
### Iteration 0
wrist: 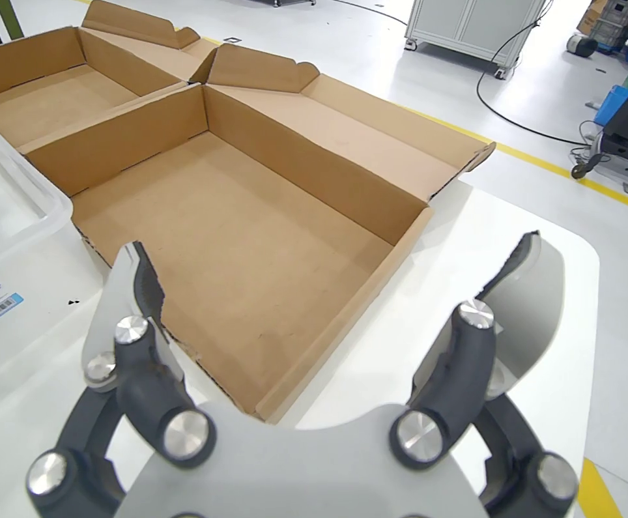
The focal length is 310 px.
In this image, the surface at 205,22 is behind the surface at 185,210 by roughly 2.141 m.
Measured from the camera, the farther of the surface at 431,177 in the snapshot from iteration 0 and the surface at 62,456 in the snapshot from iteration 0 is the surface at 431,177 in the snapshot from iteration 0.

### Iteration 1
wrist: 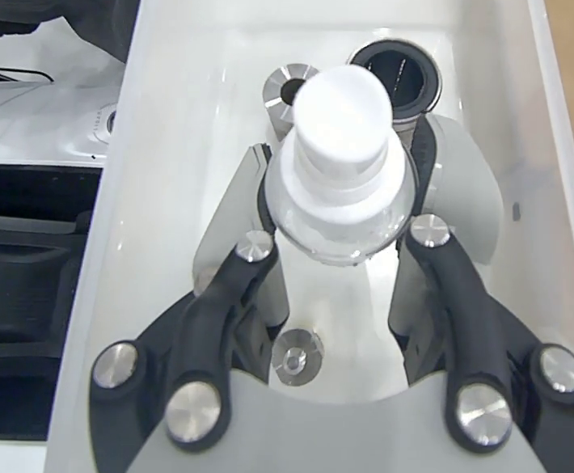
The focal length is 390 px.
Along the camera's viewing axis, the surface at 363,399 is 0.233 m out.
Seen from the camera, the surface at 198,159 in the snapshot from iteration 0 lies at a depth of 0.385 m.
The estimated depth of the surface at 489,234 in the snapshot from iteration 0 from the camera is 0.356 m.
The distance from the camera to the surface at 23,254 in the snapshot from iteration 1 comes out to 0.596 m.
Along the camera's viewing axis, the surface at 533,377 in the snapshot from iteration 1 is 0.068 m out.
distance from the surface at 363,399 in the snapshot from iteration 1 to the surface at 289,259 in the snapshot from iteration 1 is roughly 0.088 m
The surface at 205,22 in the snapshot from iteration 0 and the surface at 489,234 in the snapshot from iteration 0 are 3.178 m apart.
